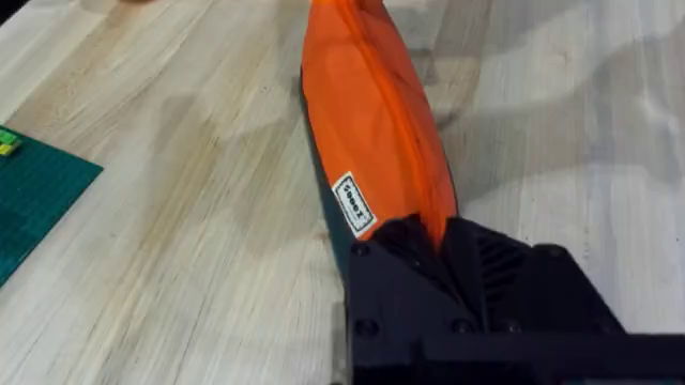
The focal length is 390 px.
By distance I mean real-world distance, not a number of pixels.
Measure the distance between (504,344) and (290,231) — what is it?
19.8 centimetres

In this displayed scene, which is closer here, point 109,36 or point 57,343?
point 57,343

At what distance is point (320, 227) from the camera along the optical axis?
0.904ft

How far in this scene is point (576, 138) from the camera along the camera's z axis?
1.042 ft

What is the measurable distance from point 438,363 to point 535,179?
0.820 ft

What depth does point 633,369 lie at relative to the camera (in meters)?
0.09

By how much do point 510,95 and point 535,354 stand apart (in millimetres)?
298

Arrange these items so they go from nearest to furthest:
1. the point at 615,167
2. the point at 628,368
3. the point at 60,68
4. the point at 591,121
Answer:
the point at 628,368 < the point at 615,167 < the point at 591,121 < the point at 60,68

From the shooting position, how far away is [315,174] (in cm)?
29.7

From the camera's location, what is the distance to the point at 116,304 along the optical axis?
0.813 feet

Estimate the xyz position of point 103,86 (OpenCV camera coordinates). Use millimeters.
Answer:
(-206, -96, 340)

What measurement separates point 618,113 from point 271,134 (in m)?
0.29

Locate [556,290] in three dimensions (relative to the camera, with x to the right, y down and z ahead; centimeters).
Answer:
(6.6, 2.9, 11.8)

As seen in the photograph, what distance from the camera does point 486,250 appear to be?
0.463 ft

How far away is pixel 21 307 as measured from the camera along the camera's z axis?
246mm

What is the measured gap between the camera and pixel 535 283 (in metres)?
0.12

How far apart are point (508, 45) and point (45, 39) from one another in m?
0.44

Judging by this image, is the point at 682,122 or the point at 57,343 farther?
the point at 682,122

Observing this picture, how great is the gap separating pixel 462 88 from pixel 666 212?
178 mm

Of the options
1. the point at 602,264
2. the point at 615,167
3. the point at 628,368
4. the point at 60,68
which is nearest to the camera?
the point at 628,368

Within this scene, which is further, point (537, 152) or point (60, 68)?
point (60, 68)

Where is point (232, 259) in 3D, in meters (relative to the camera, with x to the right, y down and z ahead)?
(-0.072, 0.042, 0.263)

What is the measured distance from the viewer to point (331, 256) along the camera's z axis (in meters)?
0.27
